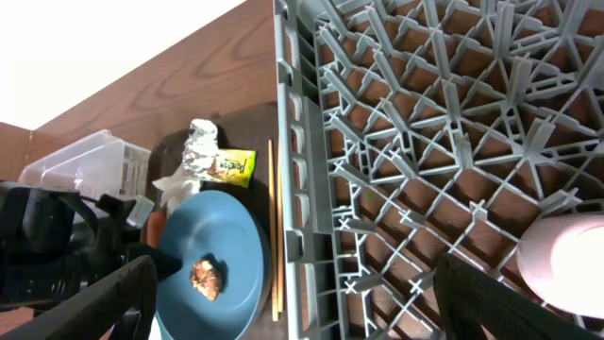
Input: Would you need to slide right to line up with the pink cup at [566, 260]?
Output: Yes
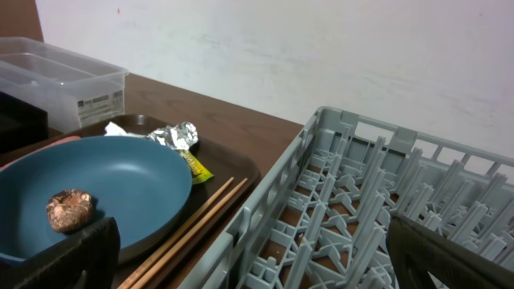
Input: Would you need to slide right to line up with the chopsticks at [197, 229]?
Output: No
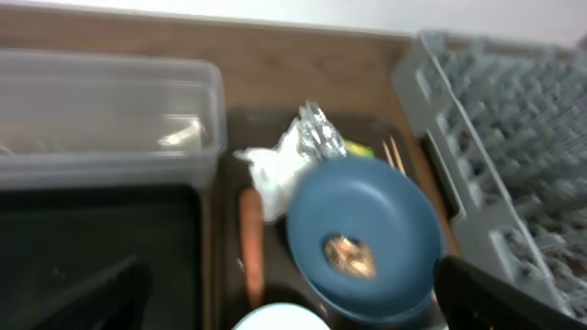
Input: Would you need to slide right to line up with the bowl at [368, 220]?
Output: Yes
